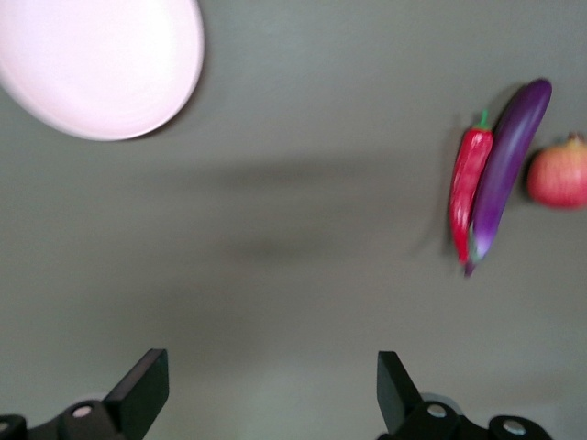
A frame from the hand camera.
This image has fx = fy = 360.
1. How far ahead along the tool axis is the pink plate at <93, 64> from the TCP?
About 210 mm.
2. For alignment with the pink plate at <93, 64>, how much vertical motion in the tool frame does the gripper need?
Up 206 mm.
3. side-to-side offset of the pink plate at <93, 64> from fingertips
Left 195 mm.
